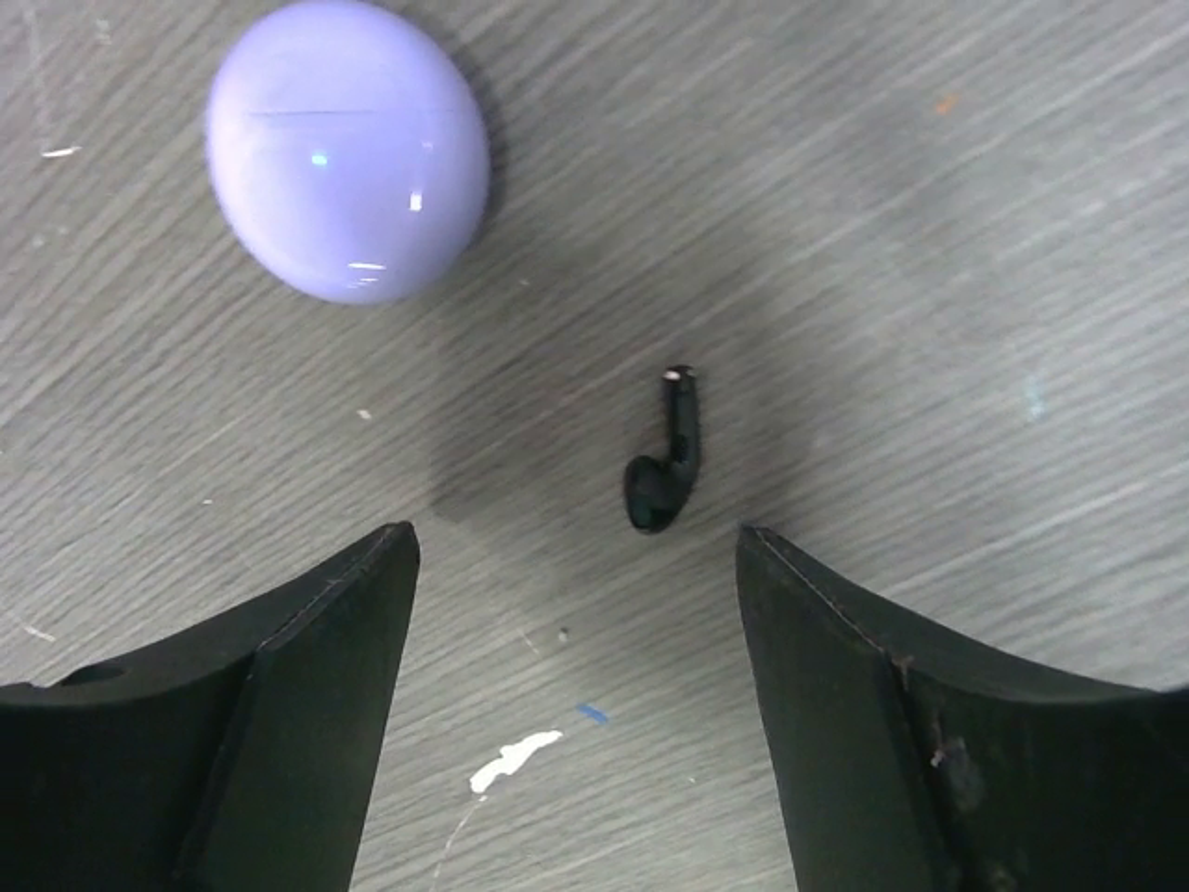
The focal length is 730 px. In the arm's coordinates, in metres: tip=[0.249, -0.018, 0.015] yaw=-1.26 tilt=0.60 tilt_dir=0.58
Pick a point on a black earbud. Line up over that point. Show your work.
Black earbud: pixel (658, 487)
Where the gripper would land: (580, 528)
Gap right in the picture ~ 0.017 m
Gap up in the picture ~ 0.013 m
Picture right, in the arm's axes = (cos(yaw), sin(yaw)) = (cos(-1.26), sin(-1.26)) = (0.306, -0.952)
Picture up, in the arm's axes = (-sin(yaw), cos(yaw)) = (0.952, 0.306)
Move = gap right * picture right + gap up * picture up = 0.017 * (0.306, -0.952) + 0.013 * (0.952, 0.306) = (0.018, -0.012) m
New position = tip + move = (0.249, -0.018) + (0.018, -0.012) = (0.267, -0.030) m
Distance to move = sqrt(0.018**2 + (-0.012)**2) = 0.022 m
Lined up already (within 0.02 m)? 0.022 >= 0.02, so no
